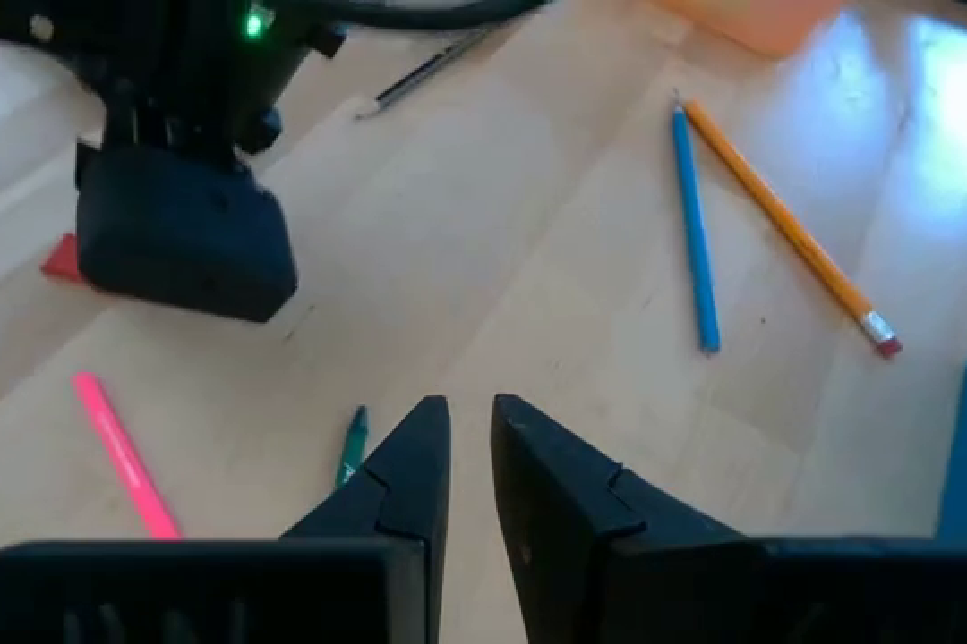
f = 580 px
how far away is the orange pencil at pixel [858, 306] from the camera in this shot
Measure in cm. No need to be exact. Leave out the unit. Answer: 28
need to line up on the blue pen at pixel [686, 170], how much each way
Measure in cm. No need to be exact. Leave out the unit. Count left and down as positive. Answer: (-14, -3)
State the up/down offset of the green pen at pixel [357, 432] from the gripper's pointing line in the gripper's own frame. Measure in cm. No need to be exact. Leave out the unit. Use signs: + is down. Answer: 6
